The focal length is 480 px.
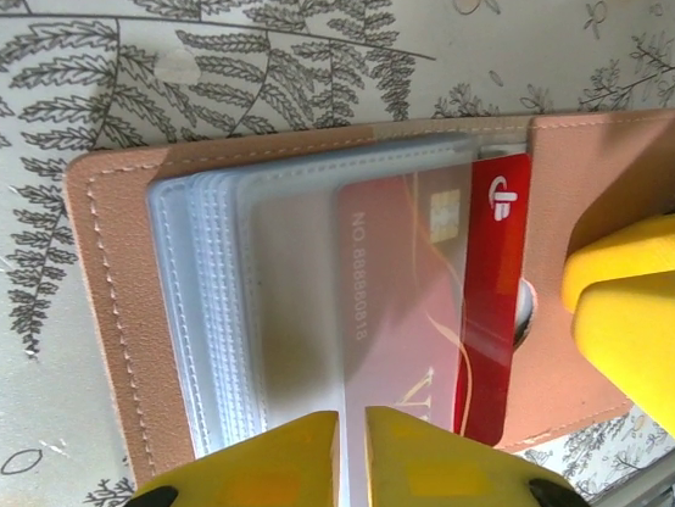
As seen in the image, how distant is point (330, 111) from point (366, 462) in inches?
3.07

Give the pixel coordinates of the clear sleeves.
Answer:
(230, 294)

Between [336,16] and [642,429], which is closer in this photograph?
[336,16]

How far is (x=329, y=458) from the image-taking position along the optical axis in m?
0.070

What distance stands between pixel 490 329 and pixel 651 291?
39mm

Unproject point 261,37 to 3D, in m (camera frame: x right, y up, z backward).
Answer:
(-0.014, 0.039, -0.087)

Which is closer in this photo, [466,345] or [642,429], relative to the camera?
[466,345]

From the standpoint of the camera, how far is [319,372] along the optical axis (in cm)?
9.4

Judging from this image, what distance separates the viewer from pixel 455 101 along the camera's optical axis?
4.50 inches

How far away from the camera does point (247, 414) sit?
0.297 ft

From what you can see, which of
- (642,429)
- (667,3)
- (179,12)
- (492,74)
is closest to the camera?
(179,12)

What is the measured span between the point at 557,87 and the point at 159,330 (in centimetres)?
12.1

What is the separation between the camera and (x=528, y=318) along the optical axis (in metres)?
0.134

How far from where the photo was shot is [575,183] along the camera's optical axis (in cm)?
12.5

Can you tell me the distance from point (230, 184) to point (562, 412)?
5.57 inches

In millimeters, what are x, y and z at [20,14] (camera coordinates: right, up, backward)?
(-45, 34, -68)

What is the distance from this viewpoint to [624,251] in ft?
0.396

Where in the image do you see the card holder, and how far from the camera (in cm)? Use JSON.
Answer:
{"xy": [115, 282], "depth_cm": 8.4}

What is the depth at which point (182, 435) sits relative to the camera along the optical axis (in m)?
0.099
